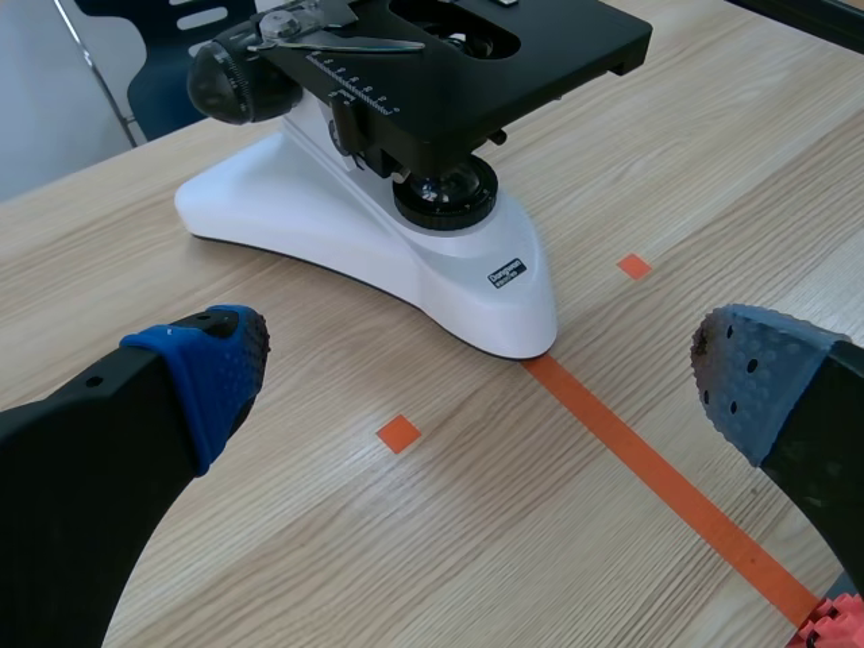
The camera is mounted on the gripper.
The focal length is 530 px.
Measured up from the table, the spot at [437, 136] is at 0.18 m.
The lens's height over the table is 0.30 m.
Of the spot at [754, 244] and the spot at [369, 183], the spot at [754, 244] is lower.
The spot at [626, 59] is 0.17 m above the table.
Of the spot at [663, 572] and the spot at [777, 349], the spot at [777, 349] is higher.
